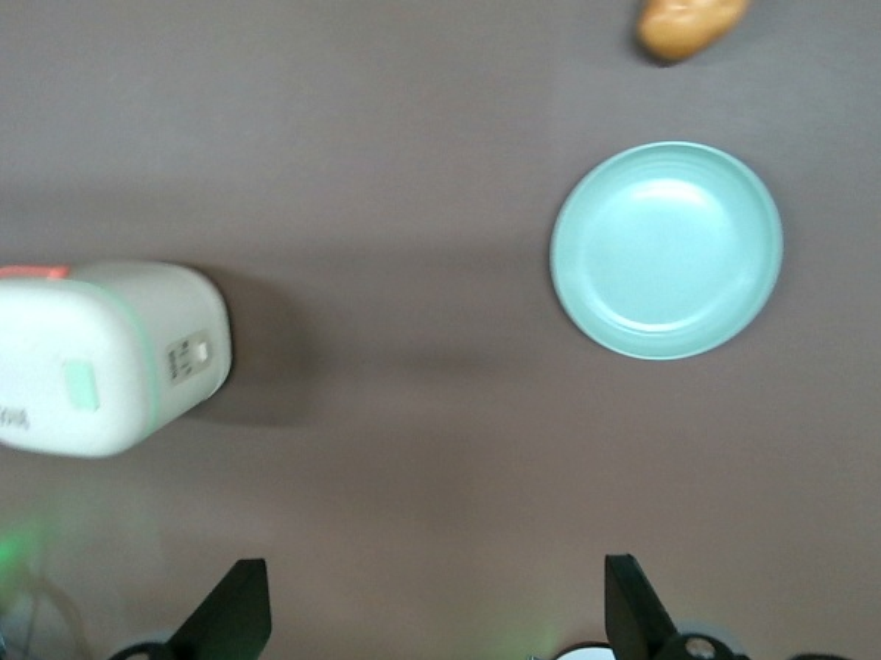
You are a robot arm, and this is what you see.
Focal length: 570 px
Relative to the jaws and in their own frame, the plate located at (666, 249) is 18.3 cm to the right, 10.2 cm up and 38.8 cm forward.
